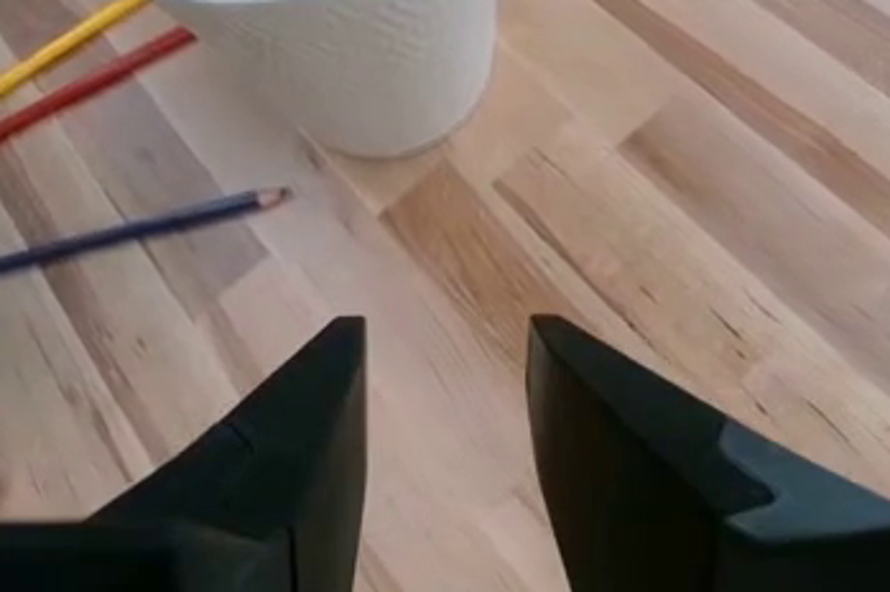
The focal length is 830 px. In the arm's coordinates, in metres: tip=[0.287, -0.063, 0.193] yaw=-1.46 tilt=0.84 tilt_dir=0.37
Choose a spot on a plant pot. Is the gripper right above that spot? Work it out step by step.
Plant pot: pixel (358, 44)
Where the gripper would land: (567, 506)
Gap right in the image: about -0.043 m
Gap up in the image: about 0.126 m
Image right, in the arm's axes = (cos(yaw), sin(yaw)) = (cos(-1.46), sin(-1.46)) = (0.111, -0.994)
Image up, in the arm's axes = (-sin(yaw), cos(yaw)) = (0.994, 0.111)
Move = gap right * image right + gap up * image up = -0.043 * (0.111, -0.994) + 0.126 * (0.994, 0.111) = (0.120, 0.057) m
New position = tip + move = (0.287, -0.063) + (0.120, 0.057) = (0.407, -0.006) m
Length of the move = sqrt(0.120^2 + 0.057^2) = 0.133 m
Lined up (within 0.02 m)? 0.133 >= 0.02, so no
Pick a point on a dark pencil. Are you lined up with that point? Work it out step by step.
Dark pencil: pixel (200, 215)
Where the gripper would land: (567, 506)
Gap right in the image: about -0.148 m
Gap up in the image: about 0.125 m
Image right, in the arm's axes = (cos(yaw), sin(yaw)) = (cos(-1.46), sin(-1.46)) = (0.111, -0.994)
Image up, in the arm's axes = (-sin(yaw), cos(yaw)) = (0.994, 0.111)
Move = gap right * image right + gap up * image up = -0.148 * (0.111, -0.994) + 0.125 * (0.994, 0.111) = (0.108, 0.161) m
New position = tip + move = (0.287, -0.063) + (0.108, 0.161) = (0.395, 0.098) m
Length of the move = sqrt(0.108^2 + 0.161^2) = 0.194 m
Lined up (within 0.02 m)? 0.194 >= 0.02, so no
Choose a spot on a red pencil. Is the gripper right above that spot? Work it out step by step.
Red pencil: pixel (31, 113)
Where the gripper would land: (567, 506)
Gap right in the image: about -0.245 m
Gap up in the image: about 0.191 m
Image right, in the arm's axes = (cos(yaw), sin(yaw)) = (cos(-1.46), sin(-1.46)) = (0.111, -0.994)
Image up, in the arm's axes = (-sin(yaw), cos(yaw)) = (0.994, 0.111)
Move = gap right * image right + gap up * image up = -0.245 * (0.111, -0.994) + 0.191 * (0.994, 0.111) = (0.163, 0.265) m
New position = tip + move = (0.287, -0.063) + (0.163, 0.265) = (0.450, 0.202) m
Length of the move = sqrt(0.163^2 + 0.265^2) = 0.311 m
Lined up (within 0.02 m)? 0.311 >= 0.02, so no
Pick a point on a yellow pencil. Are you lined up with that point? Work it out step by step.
Yellow pencil: pixel (87, 29)
Where the gripper would land: (567, 506)
Gap right in the image: about -0.220 m
Gap up in the image: about 0.238 m
Image right, in the arm's axes = (cos(yaw), sin(yaw)) = (cos(-1.46), sin(-1.46)) = (0.111, -0.994)
Image up, in the arm's axes = (-sin(yaw), cos(yaw)) = (0.994, 0.111)
Move = gap right * image right + gap up * image up = -0.220 * (0.111, -0.994) + 0.238 * (0.994, 0.111) = (0.212, 0.245) m
New position = tip + move = (0.287, -0.063) + (0.212, 0.245) = (0.499, 0.182) m
Length of the move = sqrt(0.212^2 + 0.245^2) = 0.324 m
Lined up (within 0.02 m)? 0.324 >= 0.02, so no
